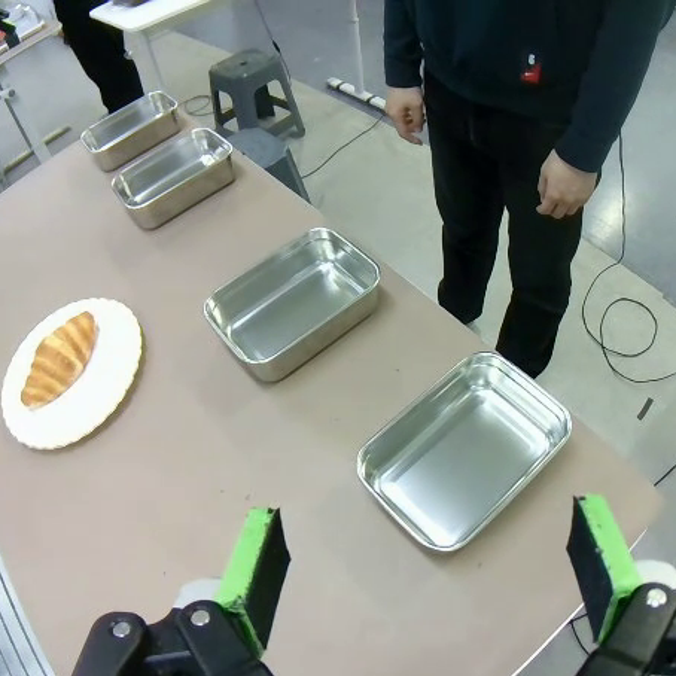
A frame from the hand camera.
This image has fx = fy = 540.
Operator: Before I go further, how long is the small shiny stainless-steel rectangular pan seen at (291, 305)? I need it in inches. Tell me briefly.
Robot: Maybe 7.5 in.
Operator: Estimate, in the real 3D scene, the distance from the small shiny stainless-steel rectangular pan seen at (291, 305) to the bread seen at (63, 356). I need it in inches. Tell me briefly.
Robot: 11.8 in or so.
